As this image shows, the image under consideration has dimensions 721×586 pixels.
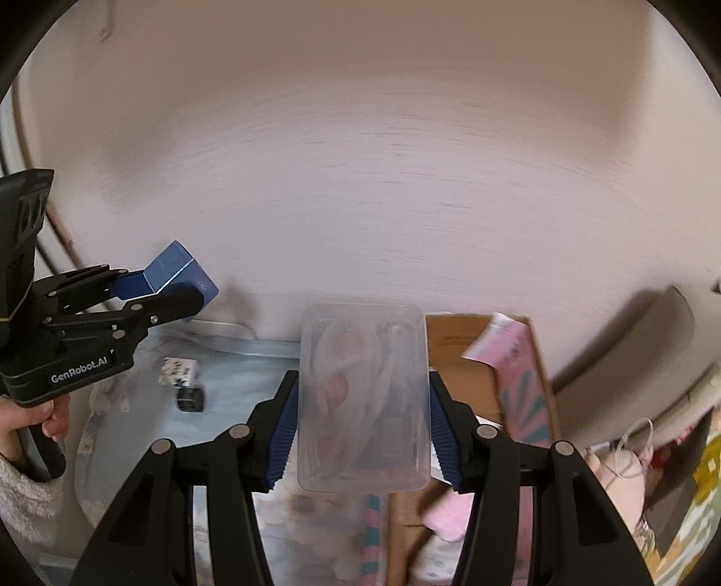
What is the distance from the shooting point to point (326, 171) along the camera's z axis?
7.67 inches

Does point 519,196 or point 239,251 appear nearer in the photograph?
point 519,196

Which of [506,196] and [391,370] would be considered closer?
[391,370]

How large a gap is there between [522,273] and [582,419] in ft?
1.091

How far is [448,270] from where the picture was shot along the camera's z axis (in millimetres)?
263

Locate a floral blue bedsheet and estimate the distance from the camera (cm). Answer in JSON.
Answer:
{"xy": [235, 374], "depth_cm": 36.1}

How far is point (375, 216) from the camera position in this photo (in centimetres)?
22.4

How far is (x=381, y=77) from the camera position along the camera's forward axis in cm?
13.5

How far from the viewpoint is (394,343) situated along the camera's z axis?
12.6 cm

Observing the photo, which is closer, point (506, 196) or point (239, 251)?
point (506, 196)

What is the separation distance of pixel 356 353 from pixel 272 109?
6.92 inches

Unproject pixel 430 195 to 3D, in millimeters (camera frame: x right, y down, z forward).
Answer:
(57, -89, 204)

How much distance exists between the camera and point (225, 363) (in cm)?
37.2

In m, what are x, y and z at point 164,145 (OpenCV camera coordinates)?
(-0.170, -0.142, 0.167)

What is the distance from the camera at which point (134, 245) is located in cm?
25.6

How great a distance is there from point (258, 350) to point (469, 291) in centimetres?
28.8

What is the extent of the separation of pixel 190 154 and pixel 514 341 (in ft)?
1.307

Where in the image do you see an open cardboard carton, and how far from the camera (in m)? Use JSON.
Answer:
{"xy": [455, 356], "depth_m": 0.342}

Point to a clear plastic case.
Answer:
(363, 400)

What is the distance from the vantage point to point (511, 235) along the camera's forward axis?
0.222 metres
